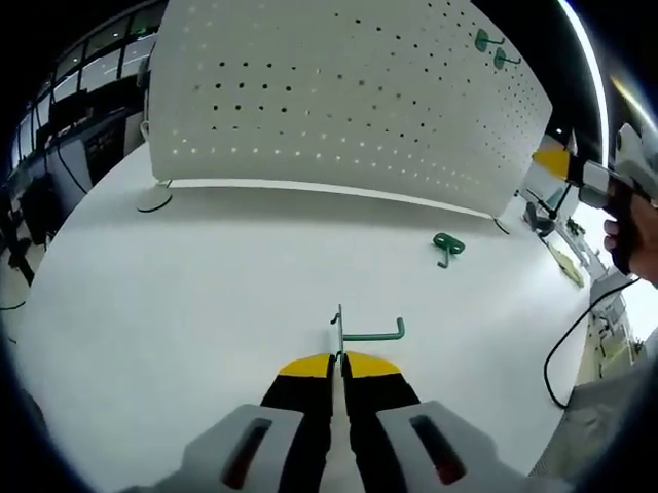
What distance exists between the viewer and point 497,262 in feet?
0.93

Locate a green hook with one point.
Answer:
(367,337)

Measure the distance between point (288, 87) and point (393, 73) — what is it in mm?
124

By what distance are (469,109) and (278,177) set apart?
11.93 inches

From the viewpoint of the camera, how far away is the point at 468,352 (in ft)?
0.49

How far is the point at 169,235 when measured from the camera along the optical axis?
0.534ft

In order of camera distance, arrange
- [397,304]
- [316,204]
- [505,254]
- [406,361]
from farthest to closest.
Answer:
[505,254]
[316,204]
[397,304]
[406,361]

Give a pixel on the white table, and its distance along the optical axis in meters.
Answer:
[184, 277], 0.140 meters

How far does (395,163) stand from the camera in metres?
0.28

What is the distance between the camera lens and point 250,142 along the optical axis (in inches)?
8.41

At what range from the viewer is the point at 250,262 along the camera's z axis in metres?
0.17

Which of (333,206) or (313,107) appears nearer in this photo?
(313,107)

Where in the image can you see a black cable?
(573, 326)

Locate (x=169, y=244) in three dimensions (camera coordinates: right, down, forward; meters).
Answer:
(-0.150, -0.006, 0.155)

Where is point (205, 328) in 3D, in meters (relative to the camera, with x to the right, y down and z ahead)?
(-0.085, 0.051, 0.118)

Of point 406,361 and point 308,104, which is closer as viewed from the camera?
point 406,361

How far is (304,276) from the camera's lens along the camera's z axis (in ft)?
0.57

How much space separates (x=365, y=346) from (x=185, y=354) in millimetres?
121

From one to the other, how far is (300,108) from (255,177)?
10.1cm

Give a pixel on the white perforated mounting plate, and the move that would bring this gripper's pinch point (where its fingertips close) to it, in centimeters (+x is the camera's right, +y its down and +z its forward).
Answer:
(339, 93), offset (0.8, -22.7, 7.3)

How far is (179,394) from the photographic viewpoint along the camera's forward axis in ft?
0.27
